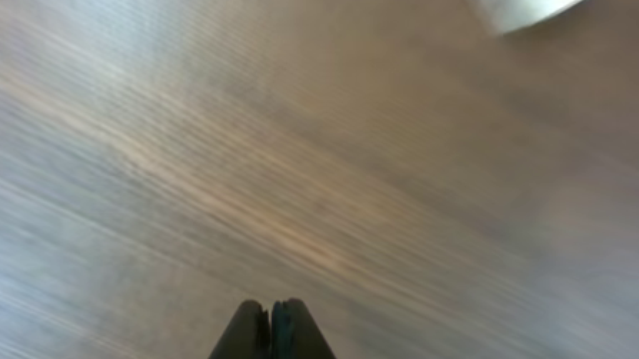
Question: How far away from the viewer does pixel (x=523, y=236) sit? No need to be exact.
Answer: Its depth is about 0.21 m.

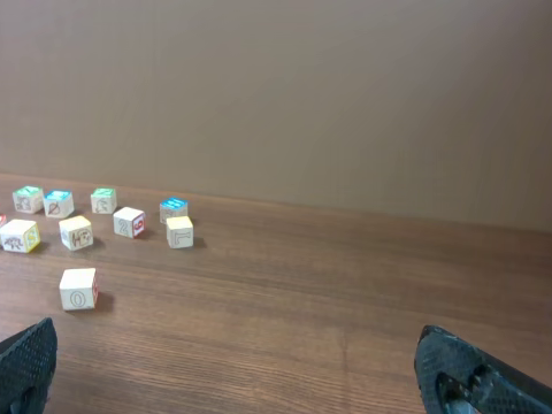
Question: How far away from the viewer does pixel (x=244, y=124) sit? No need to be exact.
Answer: Its depth is about 0.59 m.

